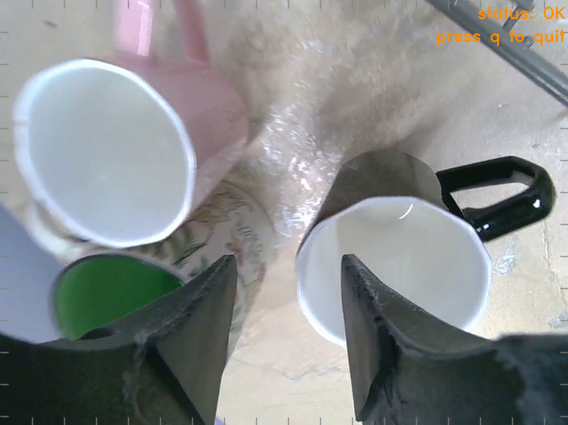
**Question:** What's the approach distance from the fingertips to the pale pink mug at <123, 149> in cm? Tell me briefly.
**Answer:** 6.6 cm ahead.

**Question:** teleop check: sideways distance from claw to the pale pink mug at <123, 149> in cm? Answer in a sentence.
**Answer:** That's 8.8 cm to the left.

